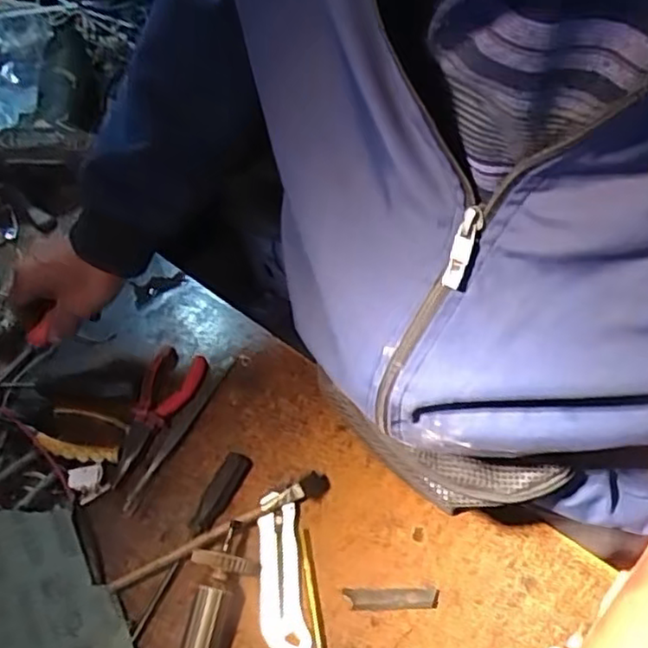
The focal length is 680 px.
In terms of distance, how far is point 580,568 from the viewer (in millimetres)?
514

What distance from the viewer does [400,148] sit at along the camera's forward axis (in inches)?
11.72

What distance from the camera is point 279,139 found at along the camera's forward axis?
356 millimetres

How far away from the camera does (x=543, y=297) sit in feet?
0.928

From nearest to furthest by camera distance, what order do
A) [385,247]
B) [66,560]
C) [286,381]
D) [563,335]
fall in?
[563,335] → [385,247] → [66,560] → [286,381]

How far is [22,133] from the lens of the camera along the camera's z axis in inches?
28.88

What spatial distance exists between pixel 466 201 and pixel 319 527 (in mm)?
354

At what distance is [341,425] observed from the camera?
2.007ft

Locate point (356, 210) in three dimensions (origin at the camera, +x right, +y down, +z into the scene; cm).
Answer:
(1.6, -5.4, 33.0)

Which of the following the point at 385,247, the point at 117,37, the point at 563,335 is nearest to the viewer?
the point at 563,335

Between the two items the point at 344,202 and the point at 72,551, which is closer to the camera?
the point at 344,202

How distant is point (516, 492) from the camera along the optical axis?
39.6 cm

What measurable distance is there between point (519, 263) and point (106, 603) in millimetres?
437

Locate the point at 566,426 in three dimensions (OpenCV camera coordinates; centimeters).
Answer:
(11.4, 4.8, 31.0)

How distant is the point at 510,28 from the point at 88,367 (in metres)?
0.568

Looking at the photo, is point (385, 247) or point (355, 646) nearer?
point (385, 247)

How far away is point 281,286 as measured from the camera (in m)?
1.530

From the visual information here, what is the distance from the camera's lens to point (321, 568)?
0.537 metres

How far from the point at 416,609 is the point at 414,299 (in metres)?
0.309

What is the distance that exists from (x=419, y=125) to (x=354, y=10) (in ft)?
0.168

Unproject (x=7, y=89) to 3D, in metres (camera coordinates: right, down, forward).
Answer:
(-0.355, -0.262, 0.805)

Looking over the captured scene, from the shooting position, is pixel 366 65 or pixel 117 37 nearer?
pixel 366 65

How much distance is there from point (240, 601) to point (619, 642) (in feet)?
1.046
